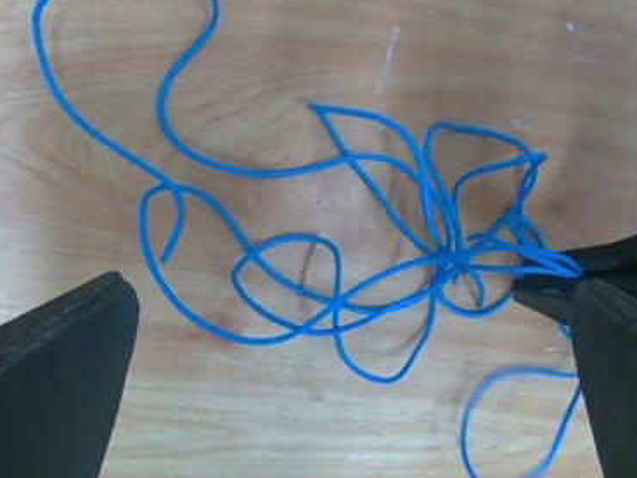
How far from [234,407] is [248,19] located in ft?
0.412

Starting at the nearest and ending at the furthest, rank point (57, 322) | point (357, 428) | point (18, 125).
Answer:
point (57, 322)
point (18, 125)
point (357, 428)

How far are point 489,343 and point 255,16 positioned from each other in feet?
0.467

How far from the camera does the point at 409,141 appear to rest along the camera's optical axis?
9.90 inches

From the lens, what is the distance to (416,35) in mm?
245

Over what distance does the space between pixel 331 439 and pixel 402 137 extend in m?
0.107

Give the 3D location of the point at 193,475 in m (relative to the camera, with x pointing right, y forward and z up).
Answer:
(-0.041, 0.253, -0.077)

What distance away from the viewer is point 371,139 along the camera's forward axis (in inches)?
9.75

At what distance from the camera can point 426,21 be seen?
0.245 metres

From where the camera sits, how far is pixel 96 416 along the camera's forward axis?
13.1 cm

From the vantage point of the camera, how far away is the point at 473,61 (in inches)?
9.93

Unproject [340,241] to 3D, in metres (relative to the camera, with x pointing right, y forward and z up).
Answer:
(0.007, 0.251, -0.001)

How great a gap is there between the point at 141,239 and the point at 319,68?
0.255 feet

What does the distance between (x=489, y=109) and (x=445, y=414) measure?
11.1cm

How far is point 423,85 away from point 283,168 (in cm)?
5.6

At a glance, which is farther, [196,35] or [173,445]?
[173,445]

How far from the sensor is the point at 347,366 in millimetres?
260

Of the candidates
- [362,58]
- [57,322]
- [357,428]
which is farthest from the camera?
[357,428]

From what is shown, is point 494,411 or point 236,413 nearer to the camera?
point 236,413

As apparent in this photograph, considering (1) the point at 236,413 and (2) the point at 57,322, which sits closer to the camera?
(2) the point at 57,322

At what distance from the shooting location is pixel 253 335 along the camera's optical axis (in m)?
0.249

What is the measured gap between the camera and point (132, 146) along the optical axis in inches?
8.99

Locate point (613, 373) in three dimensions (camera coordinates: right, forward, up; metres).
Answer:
(0.049, 0.123, -0.022)
